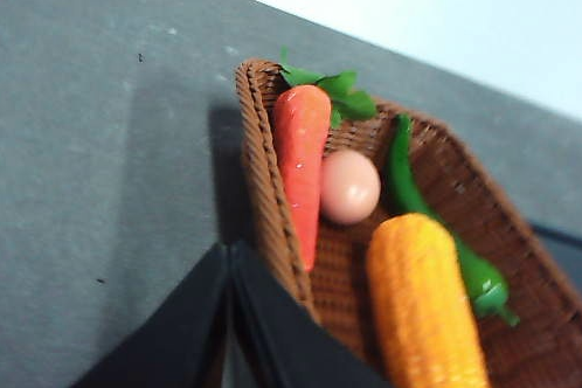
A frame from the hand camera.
[request] Up or down, going by the wrist camera, to point the end effector at the green pepper near (480, 278)?
[reply] Down.
[request] Up or down, going by the wrist camera, to point the end effector at the corn near (428, 312)?
[reply] Down.
[request] Is the carrot near (302, 154) still farther away than 8.4 cm along the line the tool tip is pointing?
[reply] Yes.
[request] Which of the brown wicker basket near (258, 154) or the pale egg near (350, 187) is nearest the gripper's fingertips?
[reply] The brown wicker basket.
